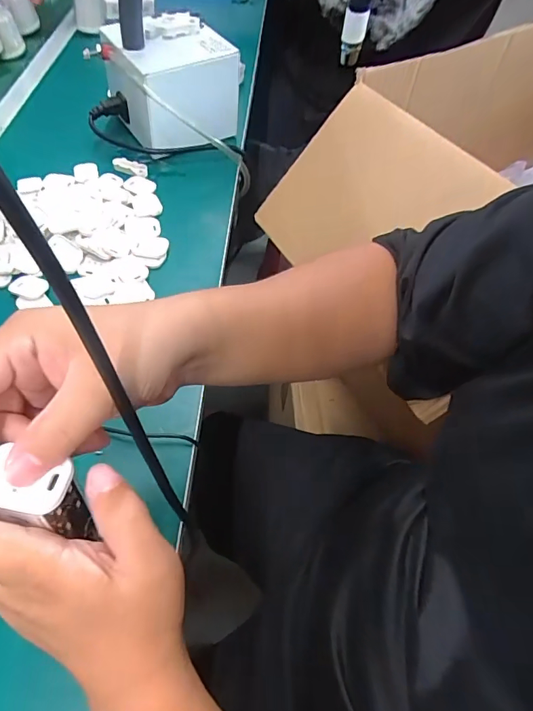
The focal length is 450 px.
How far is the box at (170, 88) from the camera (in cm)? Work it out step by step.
Endpoints: (108, 84), (239, 84)
Physical span ≈ 17.3 cm
Apparent span = 239 - 108 = 131 px
Distance = focal length · physical span / apparent span = 450 · 17.3 / 131 = 59.4 cm
